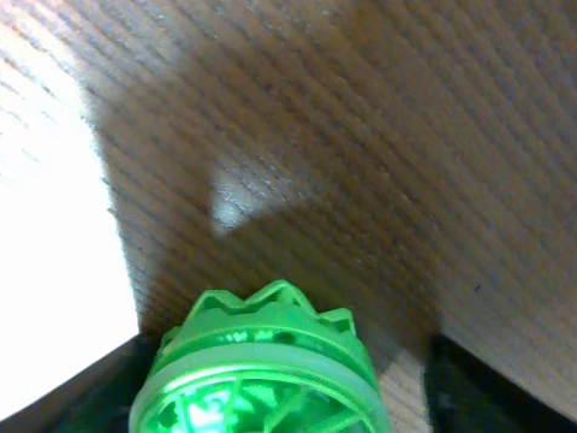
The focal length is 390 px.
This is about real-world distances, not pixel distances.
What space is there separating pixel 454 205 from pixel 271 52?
0.046 meters

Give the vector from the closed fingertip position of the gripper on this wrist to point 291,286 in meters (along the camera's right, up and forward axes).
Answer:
(0.003, 0.019, -0.010)

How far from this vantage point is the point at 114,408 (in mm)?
73

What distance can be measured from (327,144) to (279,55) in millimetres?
18

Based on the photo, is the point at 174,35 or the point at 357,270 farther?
the point at 357,270

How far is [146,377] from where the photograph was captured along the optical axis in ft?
0.287

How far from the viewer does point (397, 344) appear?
95 mm

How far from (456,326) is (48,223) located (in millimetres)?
93

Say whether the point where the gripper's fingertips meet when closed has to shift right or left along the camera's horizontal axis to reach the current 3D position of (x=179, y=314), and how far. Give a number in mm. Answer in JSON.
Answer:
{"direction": "left", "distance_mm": 23}

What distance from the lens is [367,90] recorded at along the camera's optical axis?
0.068m

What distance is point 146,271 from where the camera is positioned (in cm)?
8.5

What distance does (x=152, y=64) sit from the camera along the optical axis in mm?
66

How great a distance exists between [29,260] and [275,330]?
0.056 metres

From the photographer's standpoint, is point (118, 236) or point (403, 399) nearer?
point (118, 236)

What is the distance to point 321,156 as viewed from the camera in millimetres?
73

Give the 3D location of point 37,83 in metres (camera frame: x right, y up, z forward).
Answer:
(-0.044, 0.023, 0.067)

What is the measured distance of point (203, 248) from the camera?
82 mm

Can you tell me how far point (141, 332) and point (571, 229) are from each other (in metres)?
0.098

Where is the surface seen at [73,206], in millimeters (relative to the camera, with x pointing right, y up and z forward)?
(-43, 2, 77)

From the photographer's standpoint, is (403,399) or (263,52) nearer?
(263,52)

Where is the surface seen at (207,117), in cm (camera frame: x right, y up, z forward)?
(-1.5, 1.8, 7.0)

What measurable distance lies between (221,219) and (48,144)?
0.035 metres

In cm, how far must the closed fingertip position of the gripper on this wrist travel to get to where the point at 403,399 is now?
3.7

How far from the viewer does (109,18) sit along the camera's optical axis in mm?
62
